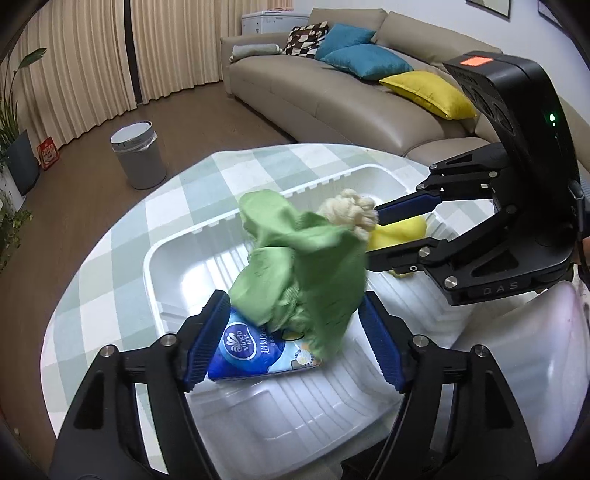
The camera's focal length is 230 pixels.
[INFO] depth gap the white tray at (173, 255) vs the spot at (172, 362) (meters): 0.11
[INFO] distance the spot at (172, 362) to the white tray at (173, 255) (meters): 0.13
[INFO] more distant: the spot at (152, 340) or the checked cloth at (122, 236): checked cloth at (122, 236)
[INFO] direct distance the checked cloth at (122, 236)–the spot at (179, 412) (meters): 0.24
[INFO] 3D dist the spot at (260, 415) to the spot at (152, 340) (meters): 0.10
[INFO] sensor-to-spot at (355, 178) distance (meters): 0.24
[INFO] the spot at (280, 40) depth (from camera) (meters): 1.36
